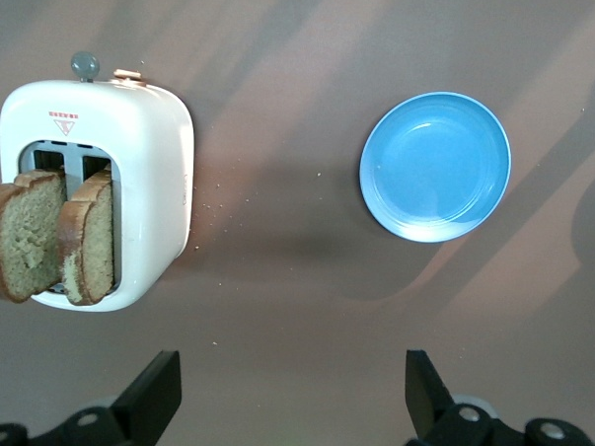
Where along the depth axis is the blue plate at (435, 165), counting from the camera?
20.3 inches

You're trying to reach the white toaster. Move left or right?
Left

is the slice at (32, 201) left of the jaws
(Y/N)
Y

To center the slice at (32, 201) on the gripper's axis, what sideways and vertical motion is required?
9.1 inches to the left, 2.3 inches up

